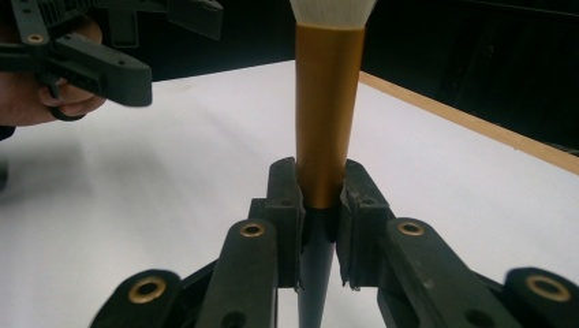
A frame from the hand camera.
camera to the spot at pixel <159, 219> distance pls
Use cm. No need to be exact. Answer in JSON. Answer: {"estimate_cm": 23}
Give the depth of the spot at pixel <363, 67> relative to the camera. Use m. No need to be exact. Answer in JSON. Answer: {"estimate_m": 1.47}
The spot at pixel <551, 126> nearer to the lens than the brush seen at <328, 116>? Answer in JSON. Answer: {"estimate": false}
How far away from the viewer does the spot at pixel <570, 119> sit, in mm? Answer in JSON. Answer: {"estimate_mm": 1532}
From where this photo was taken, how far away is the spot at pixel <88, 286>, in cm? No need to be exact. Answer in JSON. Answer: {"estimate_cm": 18}
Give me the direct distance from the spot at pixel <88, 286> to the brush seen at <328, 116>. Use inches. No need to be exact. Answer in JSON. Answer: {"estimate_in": 8}
